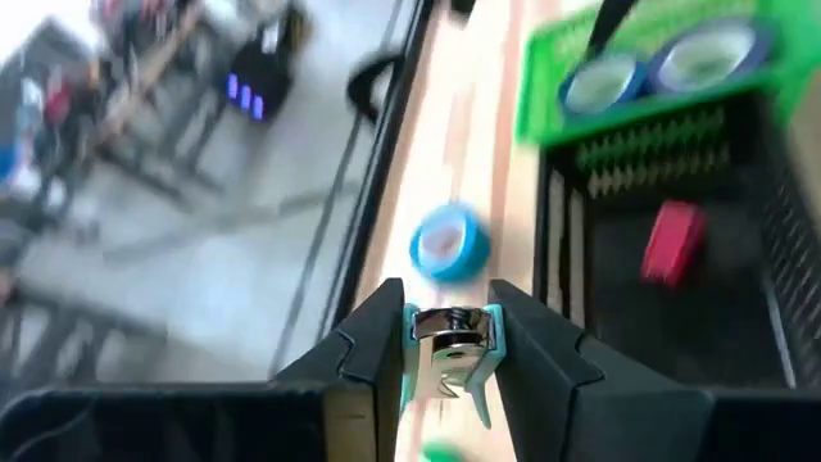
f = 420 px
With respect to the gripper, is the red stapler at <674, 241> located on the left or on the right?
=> right
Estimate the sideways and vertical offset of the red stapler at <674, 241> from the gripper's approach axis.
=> 0.126 m right / 0.022 m down
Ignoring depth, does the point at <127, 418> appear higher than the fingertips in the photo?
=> no
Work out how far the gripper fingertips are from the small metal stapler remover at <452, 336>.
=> around 0.023 m
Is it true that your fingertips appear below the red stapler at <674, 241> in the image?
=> yes
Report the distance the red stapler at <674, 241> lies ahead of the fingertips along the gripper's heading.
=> around 0.106 m
